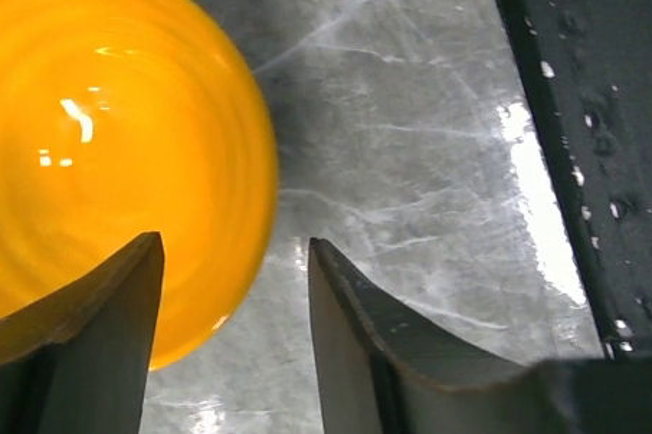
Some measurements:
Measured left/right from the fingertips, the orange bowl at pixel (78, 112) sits 2.3 in left.
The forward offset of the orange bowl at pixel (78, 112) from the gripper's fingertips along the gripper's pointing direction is 2.6 in.
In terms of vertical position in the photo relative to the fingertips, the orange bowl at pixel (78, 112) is further up.
